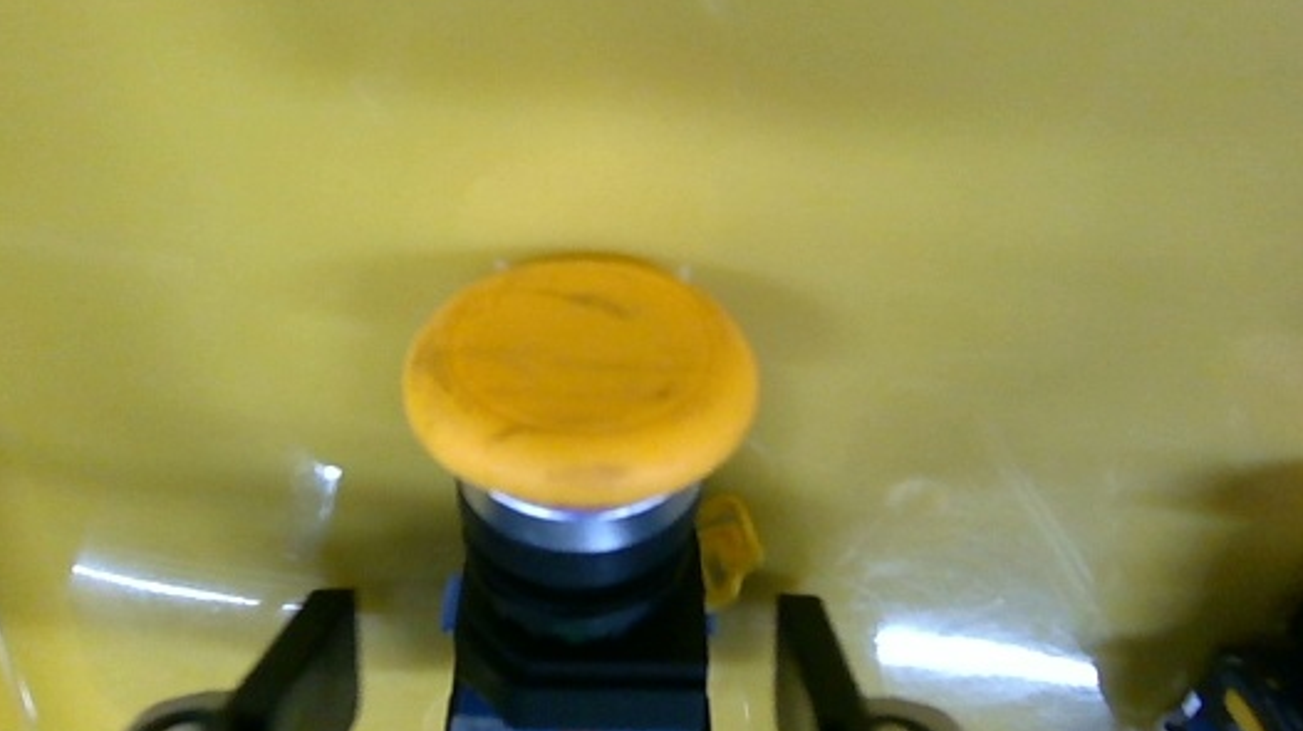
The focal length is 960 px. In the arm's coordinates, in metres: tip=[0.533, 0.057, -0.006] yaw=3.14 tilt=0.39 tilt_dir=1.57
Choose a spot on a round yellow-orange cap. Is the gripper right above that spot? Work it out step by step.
Round yellow-orange cap: at (573, 382)
Spot straight below the gripper: (574, 637)
Error right in the image ≈ 0.004 m
Error up in the image ≈ 0.073 m
Image right, in the arm's axes = (cos(yaw), sin(yaw)) = (cos(3.14), sin(3.14)) = (-1.000, 0.002)
Image up, in the arm's axes = (-sin(yaw), cos(yaw)) = (-0.002, -1.000)
Move = error right * image right + error up * image up = 0.004 * (-1.000, 0.002) + 0.073 * (-0.002, -1.000) = (-0.004, -0.073) m
Target = tip + move = (0.533, 0.057) + (-0.004, -0.073) = (0.529, -0.016) m
Distance to move = sqrt((-0.004)^2 + (-0.073)^2) = 0.073 m
Lined up (within 0.02 m)? 0.073 >= 0.02, so no
